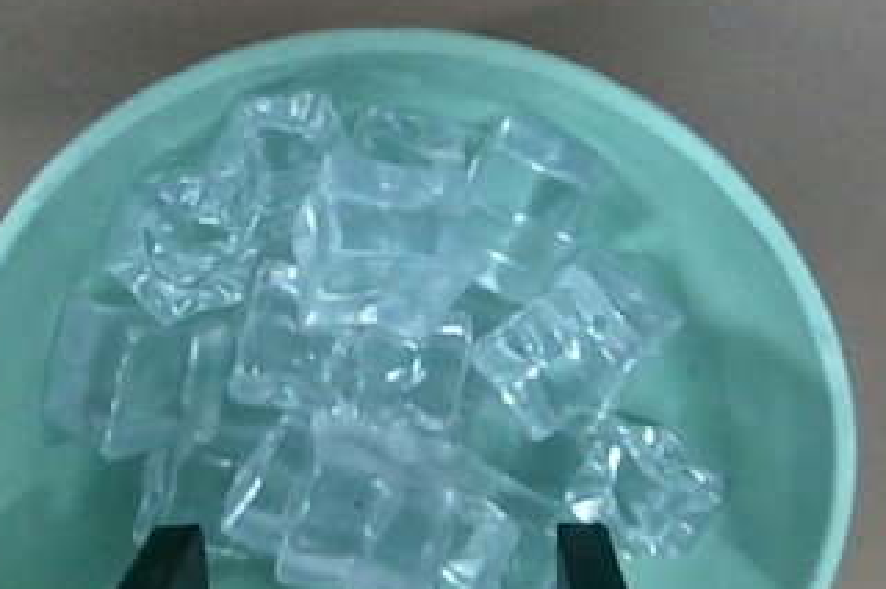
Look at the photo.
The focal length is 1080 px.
How far should the jaws open to grab the ice @ <383, 244>? Round it.
Answer:
3 cm.
Need depth of the ice @ <383, 244> from the camera. Round it.
Answer:
18 cm.
